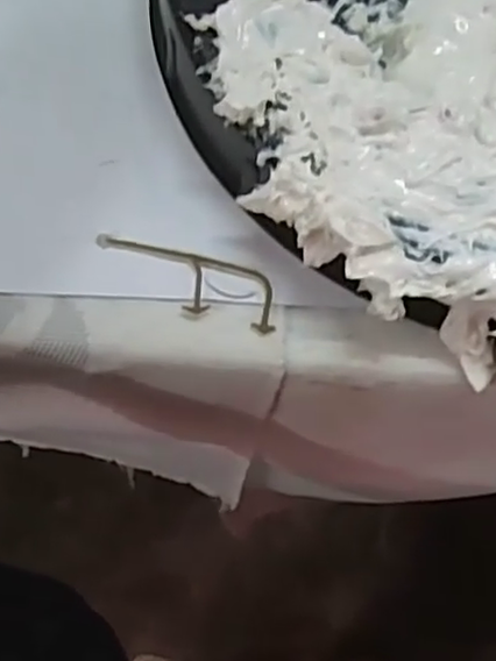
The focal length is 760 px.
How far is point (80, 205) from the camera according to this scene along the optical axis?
0.265m

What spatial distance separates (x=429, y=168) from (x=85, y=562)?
2.629 feet

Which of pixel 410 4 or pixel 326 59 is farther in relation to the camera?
pixel 410 4

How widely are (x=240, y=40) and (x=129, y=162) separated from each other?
2.42 inches

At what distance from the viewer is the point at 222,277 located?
0.259 meters

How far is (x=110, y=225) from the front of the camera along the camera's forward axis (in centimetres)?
26.3

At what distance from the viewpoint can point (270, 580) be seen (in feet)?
3.086

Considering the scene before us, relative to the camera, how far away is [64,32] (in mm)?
286

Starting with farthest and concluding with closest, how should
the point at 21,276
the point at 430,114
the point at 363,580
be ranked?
the point at 363,580
the point at 21,276
the point at 430,114

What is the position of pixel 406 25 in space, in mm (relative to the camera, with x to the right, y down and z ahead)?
(54, -104, 258)

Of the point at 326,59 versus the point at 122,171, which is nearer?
the point at 326,59

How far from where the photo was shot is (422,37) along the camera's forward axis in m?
0.255

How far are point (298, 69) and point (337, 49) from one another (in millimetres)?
15

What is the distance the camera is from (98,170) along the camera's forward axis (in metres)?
0.271

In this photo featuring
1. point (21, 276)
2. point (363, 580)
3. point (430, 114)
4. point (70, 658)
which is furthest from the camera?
point (363, 580)

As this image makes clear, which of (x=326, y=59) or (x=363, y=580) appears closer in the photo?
(x=326, y=59)

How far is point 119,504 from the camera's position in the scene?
933 mm

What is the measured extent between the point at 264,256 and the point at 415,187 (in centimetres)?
5.8

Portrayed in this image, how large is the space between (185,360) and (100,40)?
0.426 ft

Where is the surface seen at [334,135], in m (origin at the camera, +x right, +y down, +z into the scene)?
(0.026, -0.059, 0.230)

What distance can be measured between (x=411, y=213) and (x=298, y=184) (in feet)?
0.113

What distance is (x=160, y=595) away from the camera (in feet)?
2.977

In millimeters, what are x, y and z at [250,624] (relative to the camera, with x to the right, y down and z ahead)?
(2, 342, 922)
